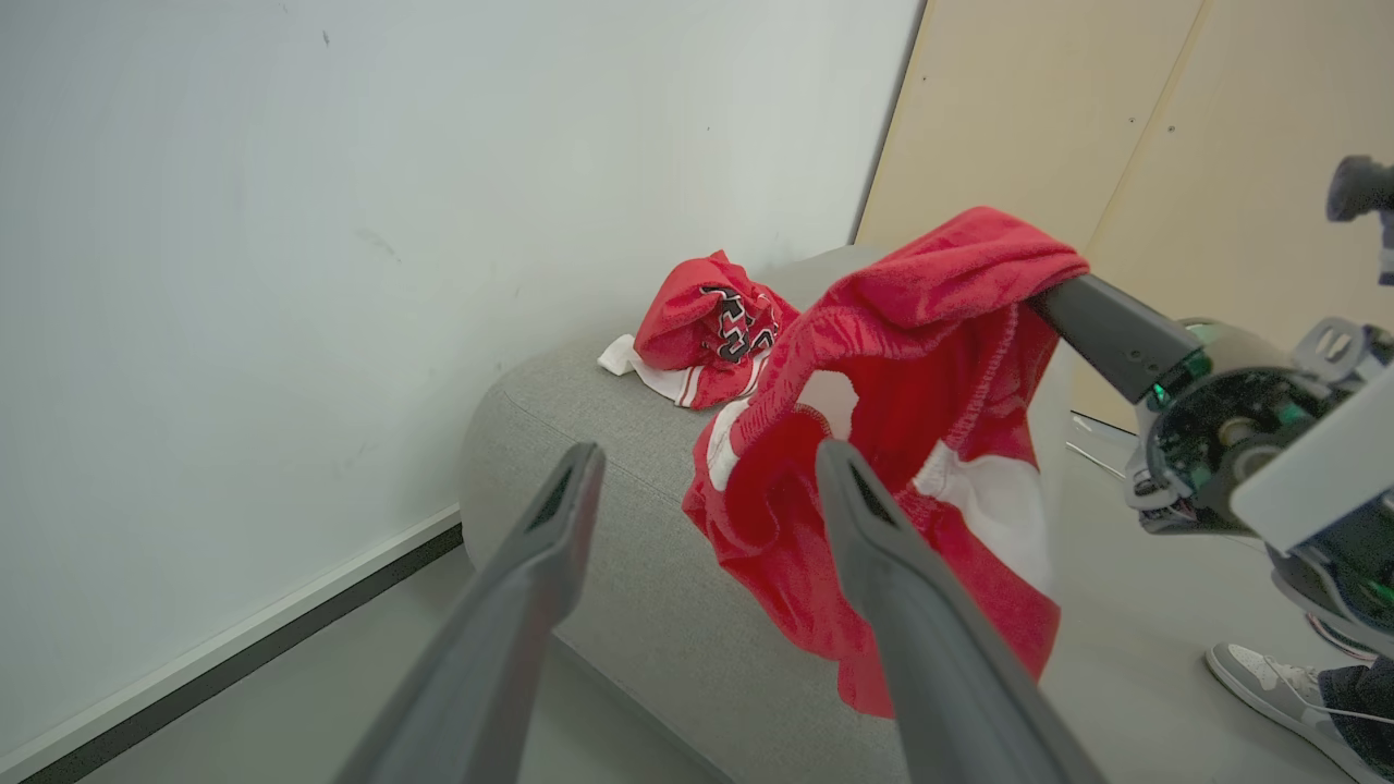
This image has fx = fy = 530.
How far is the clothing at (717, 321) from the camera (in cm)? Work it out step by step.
Real size ≈ 14.1 cm
Edges: (660, 393), (750, 280)
Size in pixels = sqrt((750 - 660)^2 + (393 - 280)^2) = 144 px
Depth = focal length * real size / size in pixels = 530 * 14.1 / 144 = 51.9 cm
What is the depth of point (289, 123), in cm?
41.0
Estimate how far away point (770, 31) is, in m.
0.881
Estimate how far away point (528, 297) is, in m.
0.697
